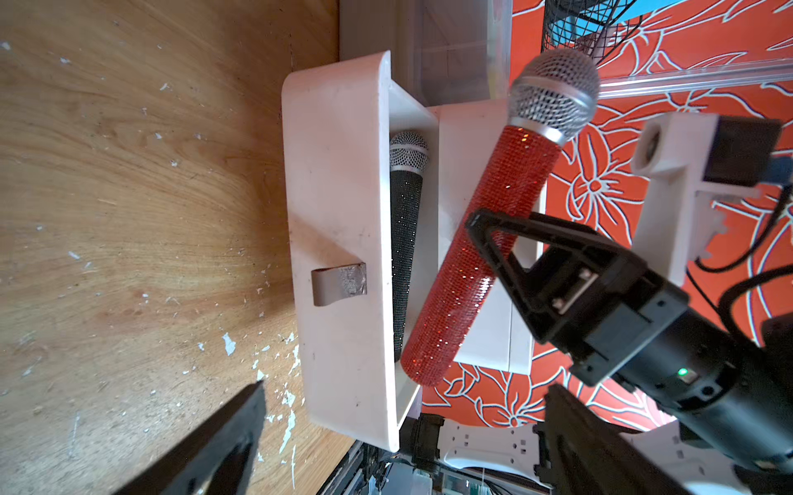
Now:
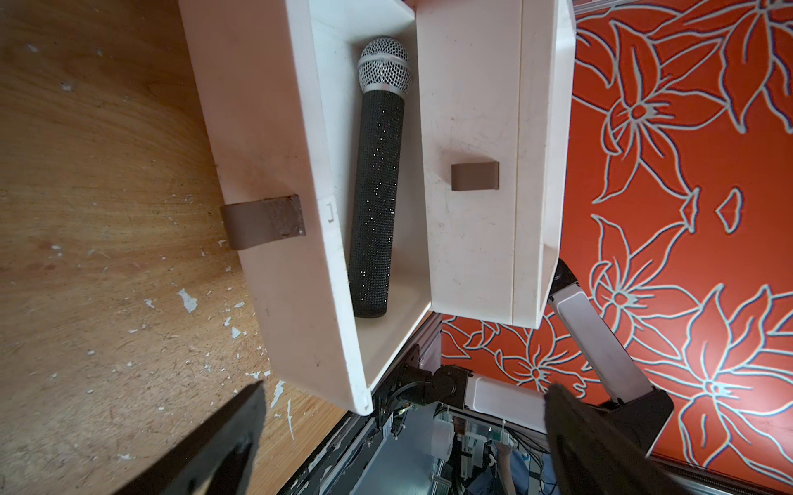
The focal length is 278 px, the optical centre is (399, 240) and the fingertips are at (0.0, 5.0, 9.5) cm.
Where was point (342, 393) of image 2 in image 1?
[378, 431]
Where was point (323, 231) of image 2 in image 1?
[383, 292]
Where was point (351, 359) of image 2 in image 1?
[390, 399]
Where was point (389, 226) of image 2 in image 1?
[407, 281]
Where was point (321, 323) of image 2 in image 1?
[369, 367]
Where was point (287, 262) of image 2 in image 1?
[345, 315]
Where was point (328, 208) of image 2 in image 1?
[387, 273]
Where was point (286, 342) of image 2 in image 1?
[328, 384]
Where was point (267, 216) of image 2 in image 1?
[342, 279]
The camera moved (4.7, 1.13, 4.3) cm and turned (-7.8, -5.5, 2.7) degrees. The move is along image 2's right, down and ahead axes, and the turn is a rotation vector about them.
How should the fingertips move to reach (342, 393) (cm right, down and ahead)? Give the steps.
In image 1: (378, 431)
Lens distortion: small
Without the rotation = (378, 431) rotated by (7.8, 5.5, -2.7) degrees = (413, 380)
Disparity in x = 413 − 342 = 71 px
Pixels from centre = 413 − 399 = 14 px
Depth = (focal length × move right − pixels from centre × move ahead) / disparity = (278 × 4.7 − 14 × 4.3) / 71 = (1306.6 − 60.2) / 71 = 1246.4 / 71 = 17.6 cm
Right of the camera ≈ -3.6 cm
Down from the camera ≈ 9.2 cm
From the fingertips = (right, down, depth) − fingertips = (-3.6, 9.2, 17.6) − (0.0, 5.0, 9.5) = (-3.6, 4.2, 8.1) cm
Between the fingers? no
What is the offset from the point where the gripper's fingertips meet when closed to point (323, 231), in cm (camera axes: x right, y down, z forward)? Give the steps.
In image 1: (383, 292)
Lens distortion: small
Without the rotation = (383, 292) rotated by (7.8, 5.5, -2.7) degrees = (411, 254)
Disparity in x = 411 − 323 = 88 px
Pixels from centre = 411 − 399 = 12 px
Depth = (focal length × move right − pixels from centre × move ahead) / disparity = (278 × 4.7 − 12 × 4.3) / 88 = (1306.6 − 51.6) / 88 = 1255 / 88 = 14.3 cm
Right of the camera = (x − centre x) × depth / focal length = (323 − 399) × 14.3 / 278 = -3.9 cm
Down from the camera = (y − centre y) × depth / focal length = (231 − 240) × 14.3 / 278 = -0.5 cm
From the fingertips = (right, down, depth) − fingertips = (-3.9, -0.5, 14.3) − (0.0, 5.0, 9.5) = (-3.9, -5.5, 4.8) cm
Between the fingers? no
